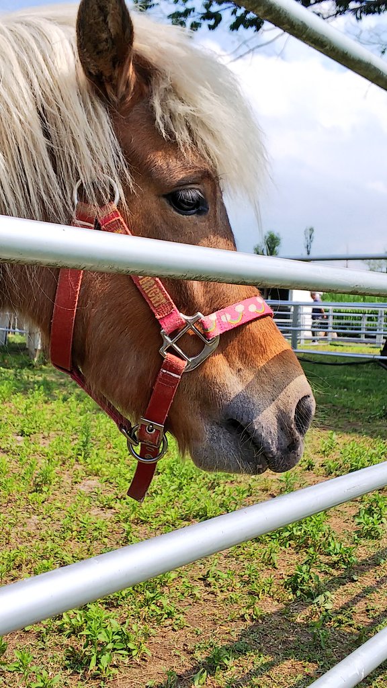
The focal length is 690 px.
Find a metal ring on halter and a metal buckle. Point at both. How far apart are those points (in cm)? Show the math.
Metal ring on halter: at (105, 177), depth ≈ 69.4 cm
Metal buckle: at (181, 333), depth ≈ 70.2 cm
Offset in the image plane ≈ 17.4 cm
Depth offset = 70.2 − 69.4 = 0.8 cm
Total distance = √(offset in the image plane² + depth offset²) = √(17.4² + 0.8²) = 17.4 cm
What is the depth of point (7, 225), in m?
0.389
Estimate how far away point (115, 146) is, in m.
0.703
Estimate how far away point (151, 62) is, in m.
0.728
